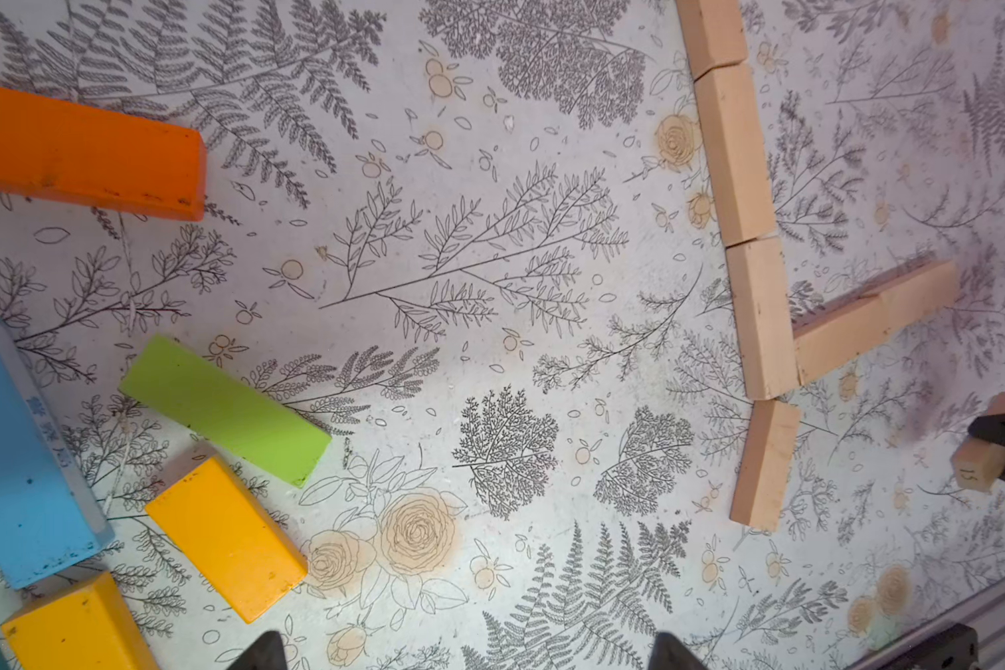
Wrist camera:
(1) The tan block at (725, 89): how wide (millimeters)? Leave out the unit.
Solution: 34
(2) Depth reading at the tan block at (725, 89) (millimeters)? Leave out the unit.
Solution: 250
